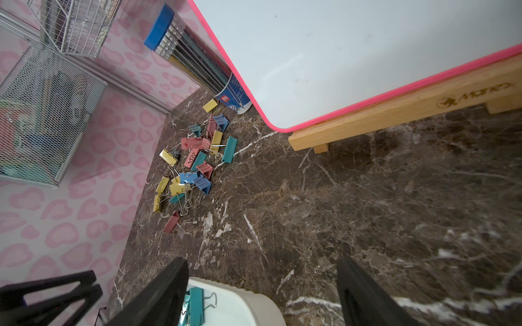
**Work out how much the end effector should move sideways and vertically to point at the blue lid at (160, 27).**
5.8 inches left, 5.3 inches up

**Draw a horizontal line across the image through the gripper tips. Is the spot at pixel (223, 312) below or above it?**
Below

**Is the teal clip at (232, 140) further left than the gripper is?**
Yes

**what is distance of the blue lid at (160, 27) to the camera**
10.5 inches

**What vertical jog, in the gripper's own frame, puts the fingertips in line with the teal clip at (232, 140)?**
1.8 inches down

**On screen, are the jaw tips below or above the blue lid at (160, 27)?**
Below

